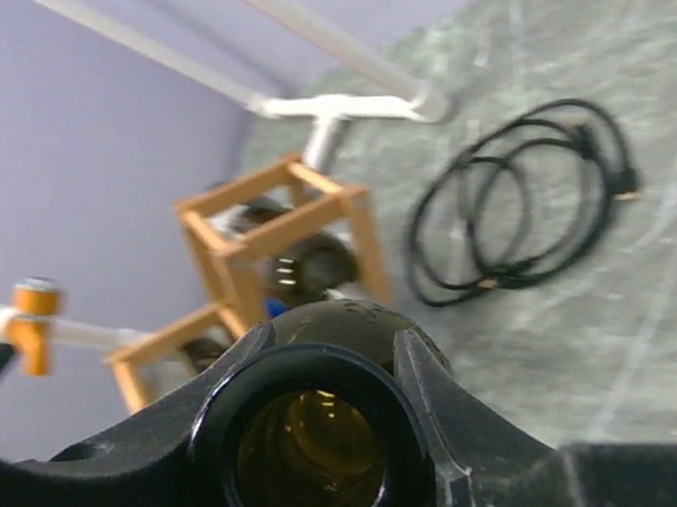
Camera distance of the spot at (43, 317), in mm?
545 millimetres
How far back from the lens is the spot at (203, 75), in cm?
87.6 centimetres
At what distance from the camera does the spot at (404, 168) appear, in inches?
26.9 inches
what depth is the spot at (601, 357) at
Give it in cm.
43.9 centimetres
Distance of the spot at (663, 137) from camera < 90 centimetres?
yes
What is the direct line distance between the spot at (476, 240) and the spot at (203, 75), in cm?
51.4 centimetres
